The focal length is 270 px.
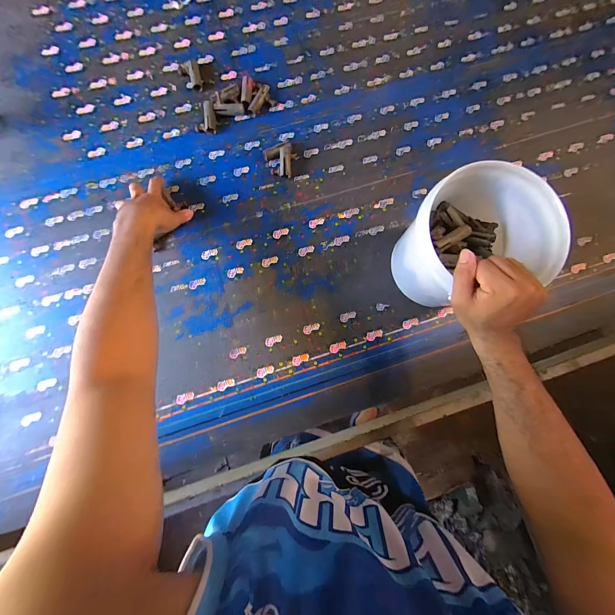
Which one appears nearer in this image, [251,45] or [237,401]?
[237,401]

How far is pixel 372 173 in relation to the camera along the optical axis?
0.569 metres

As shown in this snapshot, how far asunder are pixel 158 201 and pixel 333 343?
1.260 ft

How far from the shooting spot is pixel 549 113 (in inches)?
24.45

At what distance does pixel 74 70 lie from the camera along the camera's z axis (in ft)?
1.911

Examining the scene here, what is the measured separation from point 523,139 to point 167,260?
0.822m

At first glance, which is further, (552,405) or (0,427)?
(0,427)

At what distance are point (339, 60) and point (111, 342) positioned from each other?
74.1 centimetres

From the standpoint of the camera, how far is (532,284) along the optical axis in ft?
1.033

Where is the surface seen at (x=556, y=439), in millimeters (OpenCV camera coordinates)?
(292, 155, 315)

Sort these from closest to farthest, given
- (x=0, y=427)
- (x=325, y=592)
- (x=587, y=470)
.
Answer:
(x=325, y=592)
(x=587, y=470)
(x=0, y=427)

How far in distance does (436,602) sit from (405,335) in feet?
1.266

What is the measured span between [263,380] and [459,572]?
35.9 cm

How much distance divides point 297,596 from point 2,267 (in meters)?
0.725

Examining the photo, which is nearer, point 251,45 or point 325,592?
point 325,592

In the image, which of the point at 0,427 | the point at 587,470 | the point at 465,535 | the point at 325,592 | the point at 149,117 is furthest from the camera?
the point at 465,535

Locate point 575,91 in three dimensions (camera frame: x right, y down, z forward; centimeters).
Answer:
(63.5, -51.3, 63.7)

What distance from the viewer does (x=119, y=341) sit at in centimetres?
31.8

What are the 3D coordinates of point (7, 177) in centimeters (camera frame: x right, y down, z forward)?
(-60.0, -25.9, 53.7)

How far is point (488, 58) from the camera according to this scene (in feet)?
2.069

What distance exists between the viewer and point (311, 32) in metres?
0.620

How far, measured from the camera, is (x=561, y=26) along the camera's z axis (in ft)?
2.182

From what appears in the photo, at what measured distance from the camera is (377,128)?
0.593 m
